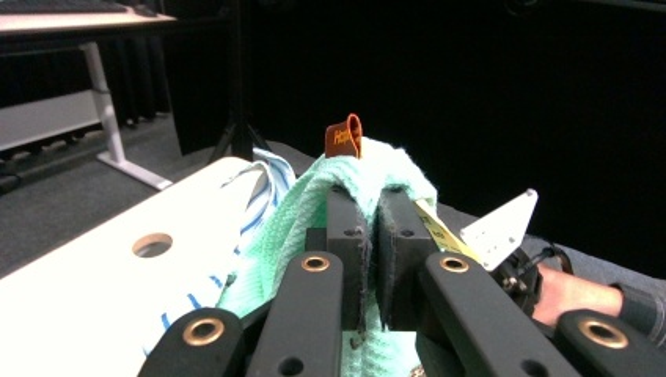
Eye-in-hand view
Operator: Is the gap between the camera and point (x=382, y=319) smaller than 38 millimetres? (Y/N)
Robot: N
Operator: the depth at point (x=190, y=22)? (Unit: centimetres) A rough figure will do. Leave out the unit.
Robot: 128
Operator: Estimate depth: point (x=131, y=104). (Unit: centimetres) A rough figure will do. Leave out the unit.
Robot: 206
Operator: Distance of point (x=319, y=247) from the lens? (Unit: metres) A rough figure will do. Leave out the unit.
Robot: 0.09
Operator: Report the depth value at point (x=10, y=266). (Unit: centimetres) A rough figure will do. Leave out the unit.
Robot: 117
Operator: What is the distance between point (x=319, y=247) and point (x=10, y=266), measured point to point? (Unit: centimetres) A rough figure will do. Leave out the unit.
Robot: 157
